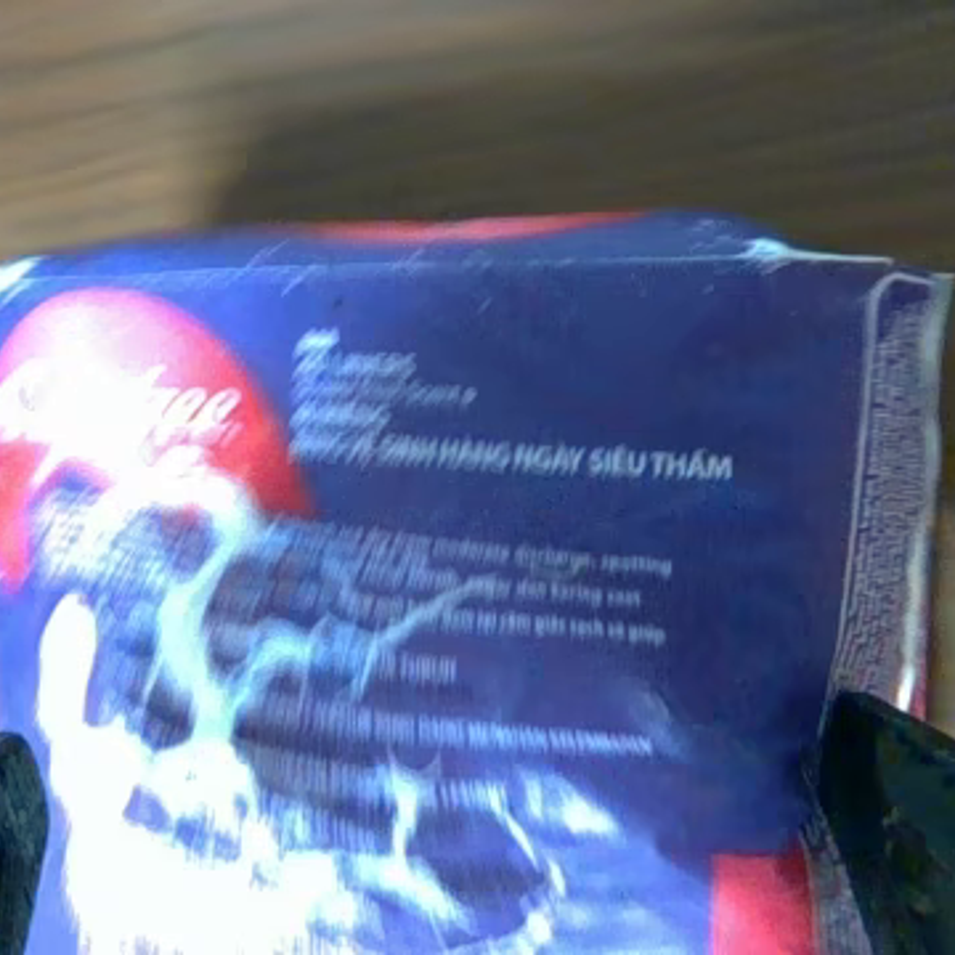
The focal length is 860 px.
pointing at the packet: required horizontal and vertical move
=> The offset is 5 mm right and 30 mm up.
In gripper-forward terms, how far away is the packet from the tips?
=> It's 13 mm.
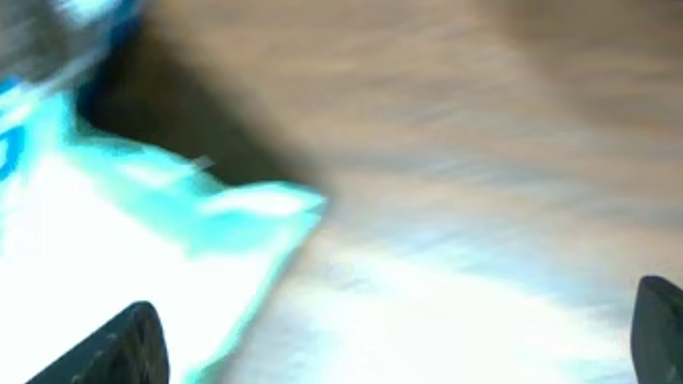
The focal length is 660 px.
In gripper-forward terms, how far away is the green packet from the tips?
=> It's 84 mm.
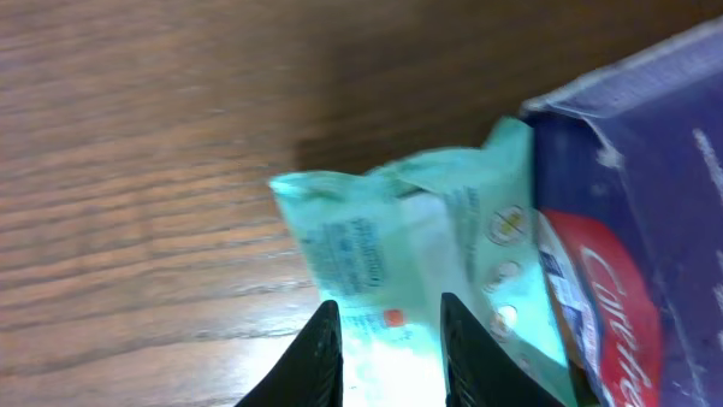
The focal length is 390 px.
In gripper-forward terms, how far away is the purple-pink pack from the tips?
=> It's 15 mm.
